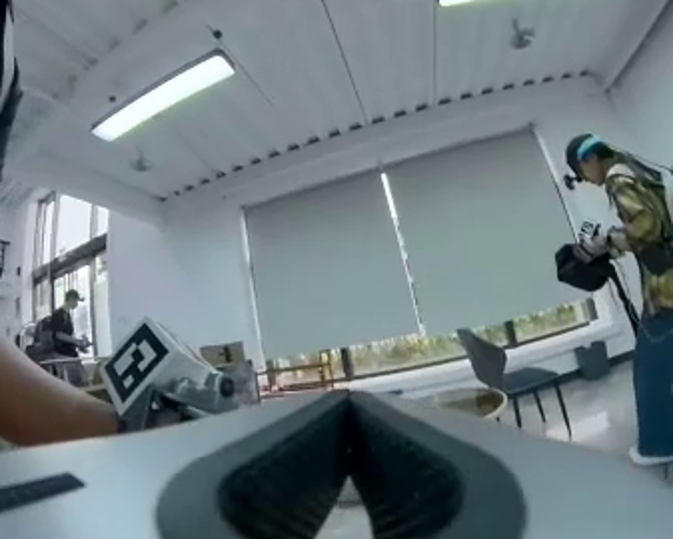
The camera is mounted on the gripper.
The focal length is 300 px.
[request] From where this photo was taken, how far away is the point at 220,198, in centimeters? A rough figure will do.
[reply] 372
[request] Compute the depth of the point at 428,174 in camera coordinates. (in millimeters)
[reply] 3186
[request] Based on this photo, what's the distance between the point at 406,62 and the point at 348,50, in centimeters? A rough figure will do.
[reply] 56
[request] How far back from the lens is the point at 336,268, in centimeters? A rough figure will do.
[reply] 337
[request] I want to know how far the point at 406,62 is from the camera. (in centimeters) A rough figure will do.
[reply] 224
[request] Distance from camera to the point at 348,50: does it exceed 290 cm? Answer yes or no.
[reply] No
